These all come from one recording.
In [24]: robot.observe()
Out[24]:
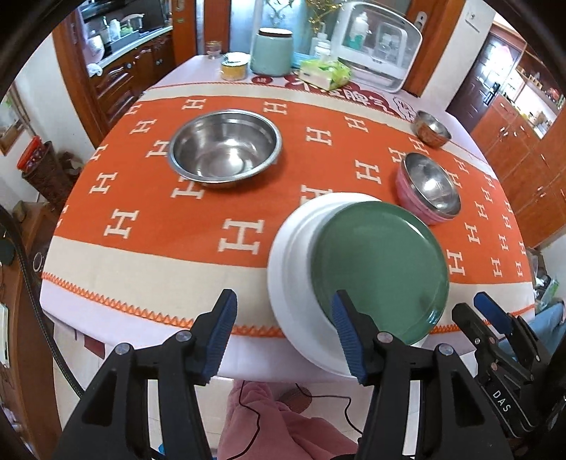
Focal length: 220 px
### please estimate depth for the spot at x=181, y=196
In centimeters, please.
about 26.6 centimetres

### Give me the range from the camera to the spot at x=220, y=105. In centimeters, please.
about 37.3 centimetres

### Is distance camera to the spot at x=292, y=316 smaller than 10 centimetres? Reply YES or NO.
NO

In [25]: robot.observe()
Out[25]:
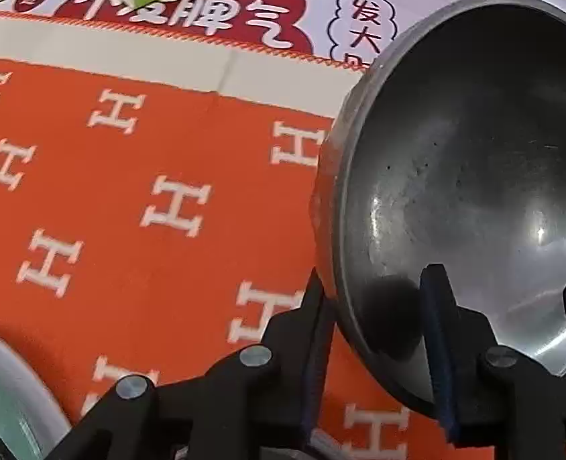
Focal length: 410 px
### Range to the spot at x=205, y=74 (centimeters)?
about 37.7 centimetres

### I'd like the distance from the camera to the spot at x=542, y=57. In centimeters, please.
about 10.0 centimetres

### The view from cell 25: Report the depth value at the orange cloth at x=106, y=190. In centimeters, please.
about 31.4 centimetres

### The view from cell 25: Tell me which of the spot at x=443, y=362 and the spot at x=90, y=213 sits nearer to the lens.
the spot at x=443, y=362

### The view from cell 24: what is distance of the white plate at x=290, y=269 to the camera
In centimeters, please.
about 22.7 centimetres

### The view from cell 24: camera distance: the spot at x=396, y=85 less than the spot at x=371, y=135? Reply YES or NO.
NO

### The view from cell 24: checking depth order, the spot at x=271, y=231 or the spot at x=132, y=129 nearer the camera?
the spot at x=271, y=231

